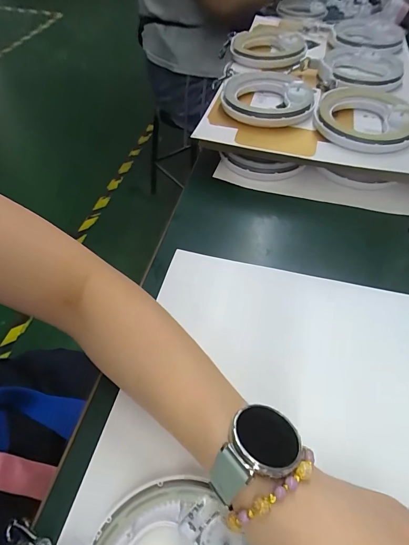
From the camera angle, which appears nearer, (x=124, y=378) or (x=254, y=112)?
(x=124, y=378)

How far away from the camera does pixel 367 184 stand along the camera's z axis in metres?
0.445

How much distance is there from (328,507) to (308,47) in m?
0.706

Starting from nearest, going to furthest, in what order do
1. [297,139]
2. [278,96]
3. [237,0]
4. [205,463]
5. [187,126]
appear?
[205,463], [297,139], [278,96], [237,0], [187,126]

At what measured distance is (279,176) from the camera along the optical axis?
461mm

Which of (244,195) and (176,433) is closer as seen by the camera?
(176,433)

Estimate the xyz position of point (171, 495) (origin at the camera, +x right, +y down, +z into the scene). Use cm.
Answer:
(-2.3, 15.3, 23.0)

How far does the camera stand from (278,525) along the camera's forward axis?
0.167 m

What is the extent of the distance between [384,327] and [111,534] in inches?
12.05

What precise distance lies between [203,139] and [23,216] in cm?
26.0

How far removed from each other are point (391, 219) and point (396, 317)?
5.57 inches

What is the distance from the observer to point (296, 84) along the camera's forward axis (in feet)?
1.569

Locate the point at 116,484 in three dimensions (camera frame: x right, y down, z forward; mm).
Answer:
(-66, 160, 253)

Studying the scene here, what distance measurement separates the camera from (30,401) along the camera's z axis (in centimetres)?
37.4

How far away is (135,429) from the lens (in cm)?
26.7

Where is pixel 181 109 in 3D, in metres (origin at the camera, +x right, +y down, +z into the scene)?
(-0.074, -0.529, 1.090)

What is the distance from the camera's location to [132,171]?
172.9 centimetres

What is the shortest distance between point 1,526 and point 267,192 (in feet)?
1.488

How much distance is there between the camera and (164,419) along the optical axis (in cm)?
22.1

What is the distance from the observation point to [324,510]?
17.2cm

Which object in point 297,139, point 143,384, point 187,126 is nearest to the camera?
point 143,384

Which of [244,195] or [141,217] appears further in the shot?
[141,217]

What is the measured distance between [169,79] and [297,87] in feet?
2.258
